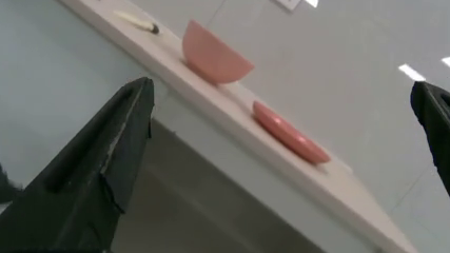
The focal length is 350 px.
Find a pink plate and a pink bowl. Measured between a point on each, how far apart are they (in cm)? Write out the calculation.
Pink plate: pixel (301, 146), depth ≈ 53.8 cm
Pink bowl: pixel (215, 62), depth ≈ 58.2 cm
Offset in the image plane ≈ 19.4 cm
Depth offset = 58.2 - 53.8 = 4.4 cm
Distance = √(offset in the image plane² + depth offset²) = √(19.4² + 4.4²) = 19.9 cm
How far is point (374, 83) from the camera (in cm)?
100.5
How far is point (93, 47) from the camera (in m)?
0.486
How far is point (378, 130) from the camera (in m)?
1.005
